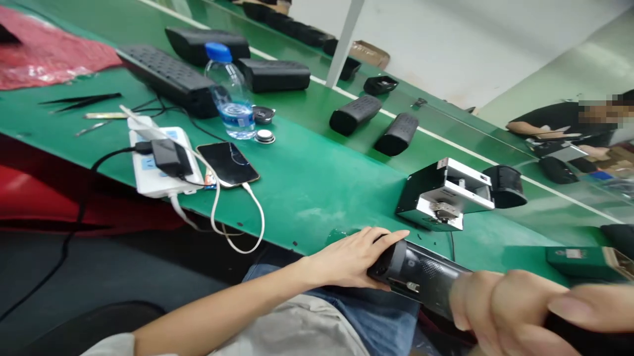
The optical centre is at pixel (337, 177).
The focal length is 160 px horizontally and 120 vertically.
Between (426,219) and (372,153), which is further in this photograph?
(372,153)

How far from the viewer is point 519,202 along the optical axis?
1.662 feet

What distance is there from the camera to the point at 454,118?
1109 millimetres

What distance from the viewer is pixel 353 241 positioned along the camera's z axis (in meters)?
0.29

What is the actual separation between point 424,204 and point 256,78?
2.281 feet

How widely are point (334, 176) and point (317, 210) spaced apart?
0.13 m

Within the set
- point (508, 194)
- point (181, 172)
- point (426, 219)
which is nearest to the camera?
point (181, 172)

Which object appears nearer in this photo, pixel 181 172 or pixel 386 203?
pixel 181 172

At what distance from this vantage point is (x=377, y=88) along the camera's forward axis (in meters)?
0.84

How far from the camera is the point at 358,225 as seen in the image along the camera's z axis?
0.36 meters

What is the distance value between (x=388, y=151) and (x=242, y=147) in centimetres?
42.6

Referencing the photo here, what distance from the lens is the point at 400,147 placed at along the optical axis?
49.2cm

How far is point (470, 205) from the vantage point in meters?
0.38

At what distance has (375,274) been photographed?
10.14 inches

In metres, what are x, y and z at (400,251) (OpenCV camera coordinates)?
(0.104, 0.163, 0.258)

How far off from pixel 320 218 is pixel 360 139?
1.290 feet

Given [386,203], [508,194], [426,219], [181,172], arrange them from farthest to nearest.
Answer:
[508,194]
[386,203]
[426,219]
[181,172]

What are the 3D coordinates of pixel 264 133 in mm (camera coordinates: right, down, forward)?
(-191, -151, 402)

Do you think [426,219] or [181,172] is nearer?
[181,172]

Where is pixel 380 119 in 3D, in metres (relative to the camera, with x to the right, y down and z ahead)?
(0.192, -0.348, 0.699)

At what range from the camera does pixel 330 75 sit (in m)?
0.66

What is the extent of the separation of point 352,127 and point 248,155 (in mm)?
319

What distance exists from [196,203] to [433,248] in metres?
0.55
